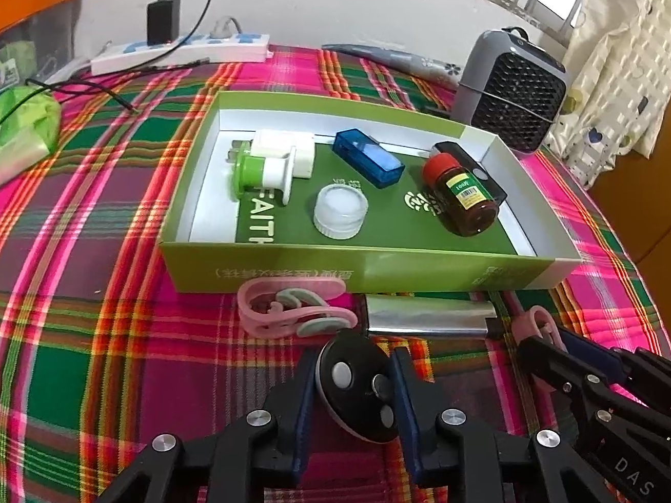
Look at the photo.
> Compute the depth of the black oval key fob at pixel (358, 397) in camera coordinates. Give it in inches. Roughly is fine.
It's about 4 in away.
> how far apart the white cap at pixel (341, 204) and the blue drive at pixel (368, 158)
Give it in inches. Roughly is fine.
About 2 in, straight-line.
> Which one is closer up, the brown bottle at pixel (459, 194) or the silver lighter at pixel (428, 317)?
The silver lighter, it seems.
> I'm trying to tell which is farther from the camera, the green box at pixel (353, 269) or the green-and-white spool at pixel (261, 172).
The more distant is the green-and-white spool.
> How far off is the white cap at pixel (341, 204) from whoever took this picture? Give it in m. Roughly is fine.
It's 0.16 m away.
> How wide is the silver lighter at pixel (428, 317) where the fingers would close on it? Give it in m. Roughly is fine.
I'd put it at 0.02 m.
